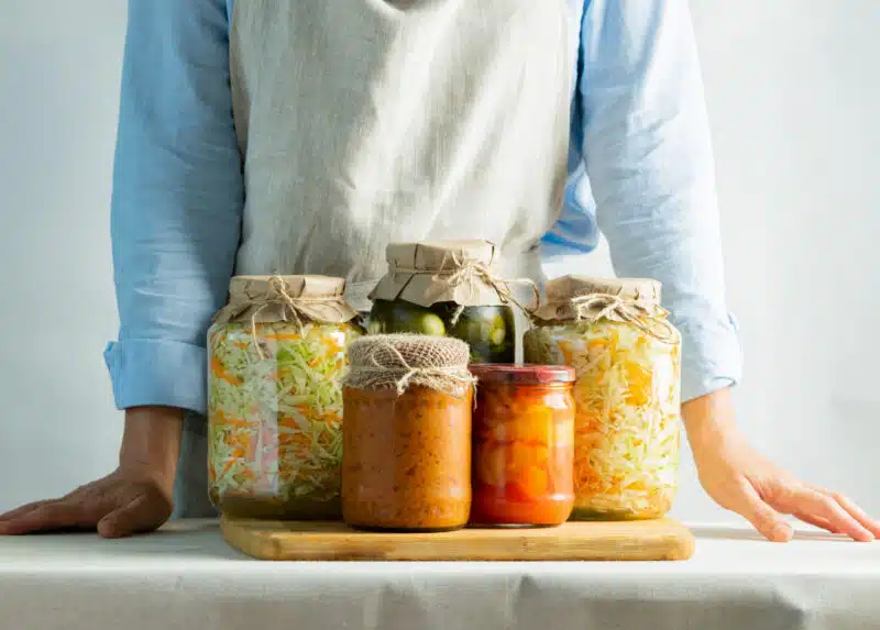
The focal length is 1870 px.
> How long is the jar of red pepper relish at (523, 445) physically? I need it in m.
0.13
> Tell me the width of the jar of shredded cabbage at (278, 397) in the real world. I need it in m.
0.11
> What does the jar of red pepper relish at (523, 445) measure across? I need it in m.
0.08
